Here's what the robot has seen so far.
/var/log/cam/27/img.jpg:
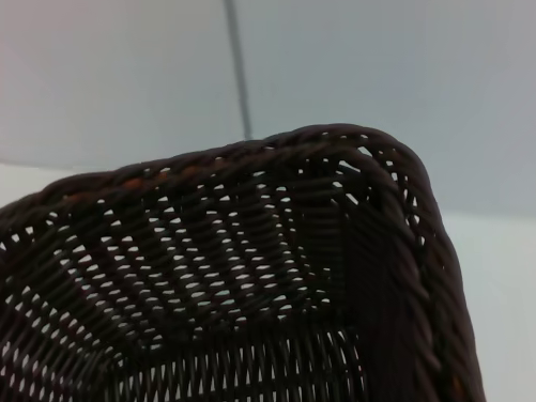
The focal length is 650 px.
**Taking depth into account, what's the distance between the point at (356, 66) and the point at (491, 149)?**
9.7 cm

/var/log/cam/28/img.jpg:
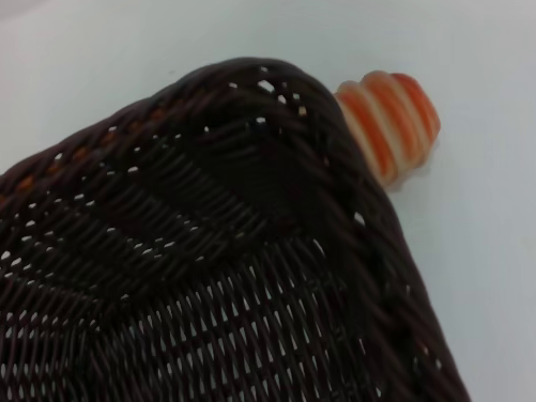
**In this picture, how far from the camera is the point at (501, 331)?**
32.5 cm

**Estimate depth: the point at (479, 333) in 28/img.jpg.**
32.6 cm

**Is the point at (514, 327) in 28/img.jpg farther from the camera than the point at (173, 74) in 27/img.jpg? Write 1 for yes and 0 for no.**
0

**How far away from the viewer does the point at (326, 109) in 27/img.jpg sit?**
39.7 cm

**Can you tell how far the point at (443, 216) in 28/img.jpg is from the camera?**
34.2 cm

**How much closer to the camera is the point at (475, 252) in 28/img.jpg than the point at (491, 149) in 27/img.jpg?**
5.5 cm

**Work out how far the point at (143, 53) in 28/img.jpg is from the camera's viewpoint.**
38.8 cm

